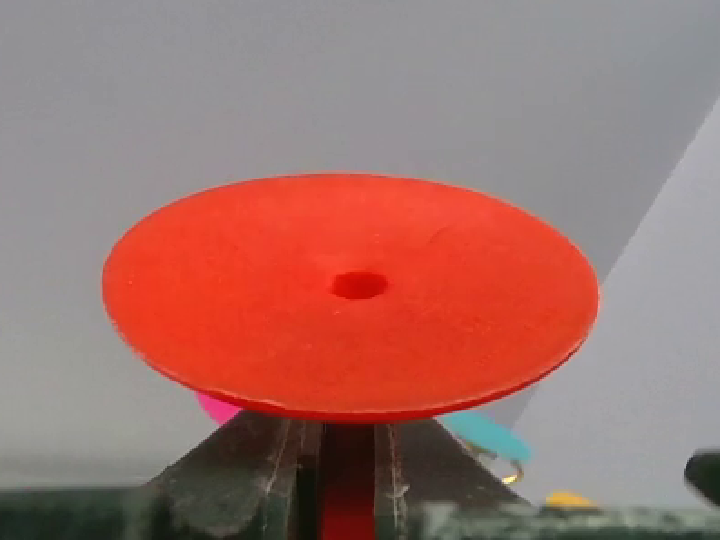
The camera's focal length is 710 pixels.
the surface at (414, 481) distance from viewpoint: 3 in
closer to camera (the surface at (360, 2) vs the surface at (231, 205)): the surface at (231, 205)
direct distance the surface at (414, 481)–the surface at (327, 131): 25 in
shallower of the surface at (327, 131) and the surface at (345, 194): the surface at (345, 194)
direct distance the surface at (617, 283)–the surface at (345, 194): 37 in
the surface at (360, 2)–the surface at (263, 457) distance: 25 in
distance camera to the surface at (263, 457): 3 in
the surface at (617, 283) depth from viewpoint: 39 in
